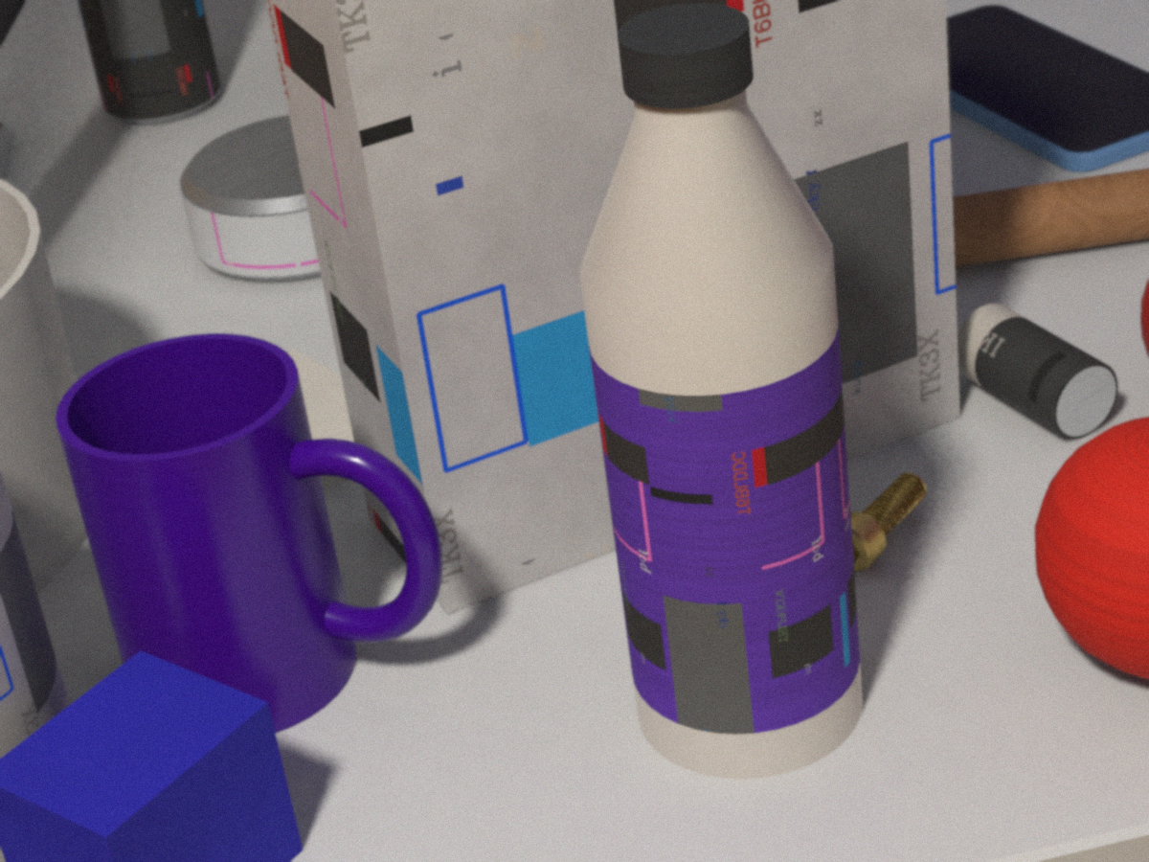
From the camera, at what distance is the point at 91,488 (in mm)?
601

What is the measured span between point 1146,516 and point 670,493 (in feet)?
0.399

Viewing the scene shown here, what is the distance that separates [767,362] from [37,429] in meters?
0.264

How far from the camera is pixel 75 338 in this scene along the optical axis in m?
0.849

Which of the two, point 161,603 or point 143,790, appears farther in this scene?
point 161,603

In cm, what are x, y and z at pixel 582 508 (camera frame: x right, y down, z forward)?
(0.2, 2.3, 67.9)

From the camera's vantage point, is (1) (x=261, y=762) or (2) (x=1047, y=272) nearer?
(1) (x=261, y=762)

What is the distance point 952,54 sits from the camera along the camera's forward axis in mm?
955

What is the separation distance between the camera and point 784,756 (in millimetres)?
594

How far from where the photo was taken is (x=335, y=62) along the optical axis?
0.591 metres

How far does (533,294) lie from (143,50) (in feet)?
1.347

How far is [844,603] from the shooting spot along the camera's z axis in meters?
0.586

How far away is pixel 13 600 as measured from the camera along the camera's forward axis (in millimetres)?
573

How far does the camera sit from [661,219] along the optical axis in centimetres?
52.5

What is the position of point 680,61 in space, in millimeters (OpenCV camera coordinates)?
(23, -82, 509)

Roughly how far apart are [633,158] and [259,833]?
194mm

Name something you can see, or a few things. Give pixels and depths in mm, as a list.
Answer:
- phone [1046,89]: 915 mm
- mug [232,519]: 599 mm

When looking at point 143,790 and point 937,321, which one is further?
point 937,321
